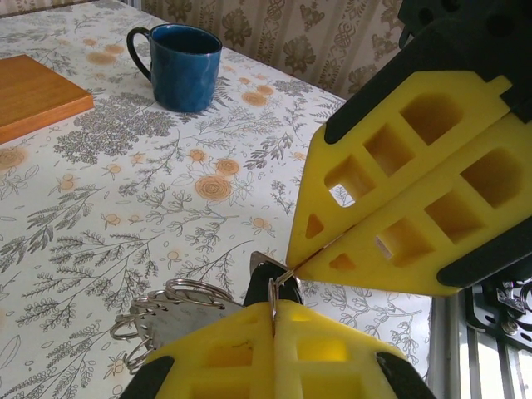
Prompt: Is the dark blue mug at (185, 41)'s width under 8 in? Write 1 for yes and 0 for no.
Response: 1

